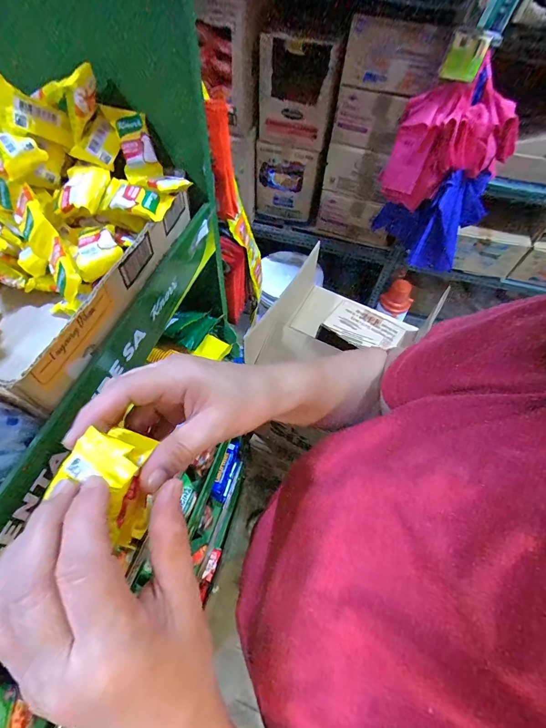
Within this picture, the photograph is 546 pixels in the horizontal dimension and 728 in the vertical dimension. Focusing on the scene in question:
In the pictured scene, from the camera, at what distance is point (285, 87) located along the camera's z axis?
3.475 feet

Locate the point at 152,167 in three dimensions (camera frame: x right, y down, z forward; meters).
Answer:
(-0.118, -0.194, 0.349)

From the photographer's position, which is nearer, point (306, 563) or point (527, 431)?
point (527, 431)

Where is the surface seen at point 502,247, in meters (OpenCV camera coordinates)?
(0.769, -0.391, 1.191)

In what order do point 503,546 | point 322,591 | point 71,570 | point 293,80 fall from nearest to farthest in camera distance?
point 71,570 → point 503,546 → point 322,591 → point 293,80

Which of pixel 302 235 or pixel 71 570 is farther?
pixel 302 235

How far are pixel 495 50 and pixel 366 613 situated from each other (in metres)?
1.073

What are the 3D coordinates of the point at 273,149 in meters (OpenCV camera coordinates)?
(0.001, -0.728, 1.204)

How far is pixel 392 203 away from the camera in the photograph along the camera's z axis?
1112mm

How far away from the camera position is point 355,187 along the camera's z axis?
1227mm

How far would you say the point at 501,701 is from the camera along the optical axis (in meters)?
0.152

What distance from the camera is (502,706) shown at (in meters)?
0.151

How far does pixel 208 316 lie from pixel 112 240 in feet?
0.790

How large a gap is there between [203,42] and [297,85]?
0.286 m

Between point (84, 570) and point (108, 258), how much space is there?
0.244 metres

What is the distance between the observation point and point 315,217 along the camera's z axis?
1388mm

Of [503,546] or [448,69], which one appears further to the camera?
[448,69]

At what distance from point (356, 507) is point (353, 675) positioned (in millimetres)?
88

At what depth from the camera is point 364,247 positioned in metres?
1.361

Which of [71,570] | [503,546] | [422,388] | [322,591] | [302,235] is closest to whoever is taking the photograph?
[71,570]

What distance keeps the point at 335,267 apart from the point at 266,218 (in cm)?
34.3

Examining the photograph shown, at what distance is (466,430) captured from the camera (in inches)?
8.49

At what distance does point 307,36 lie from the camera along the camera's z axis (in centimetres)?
91.3
